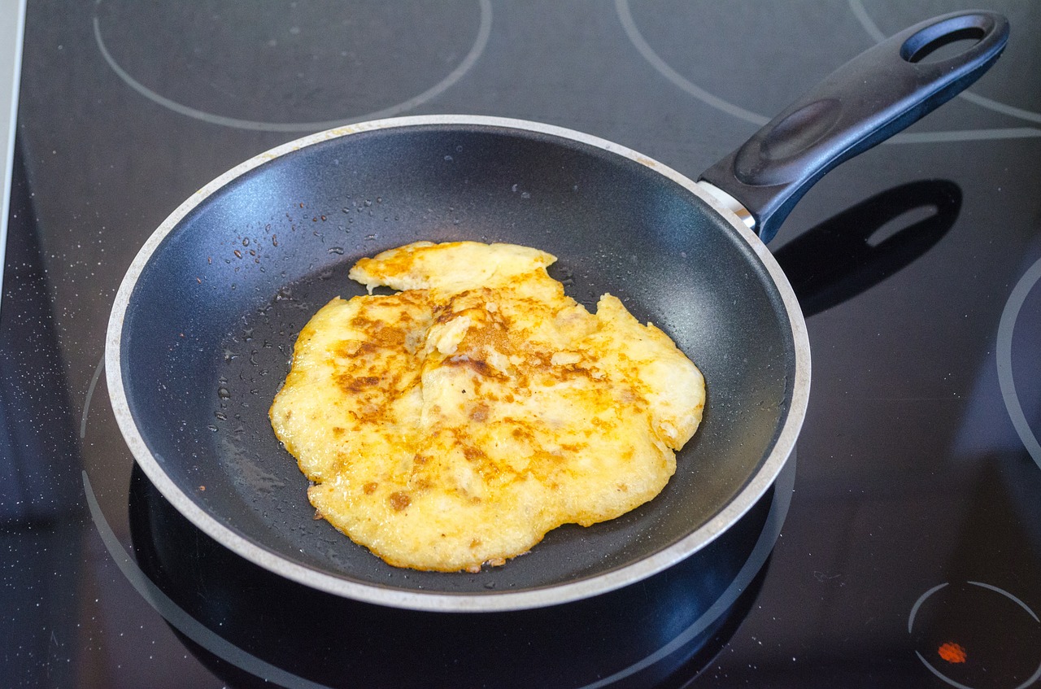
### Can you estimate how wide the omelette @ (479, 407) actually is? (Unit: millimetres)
The omelette @ (479, 407): about 154 millimetres.

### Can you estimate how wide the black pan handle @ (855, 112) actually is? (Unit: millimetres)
The black pan handle @ (855, 112): about 32 millimetres.

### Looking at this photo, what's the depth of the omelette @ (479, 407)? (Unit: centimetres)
It's 44.7 centimetres away.

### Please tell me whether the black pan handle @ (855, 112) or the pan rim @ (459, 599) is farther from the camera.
The black pan handle is further away.

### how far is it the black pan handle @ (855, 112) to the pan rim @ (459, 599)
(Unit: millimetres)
Looks like 253 millimetres.

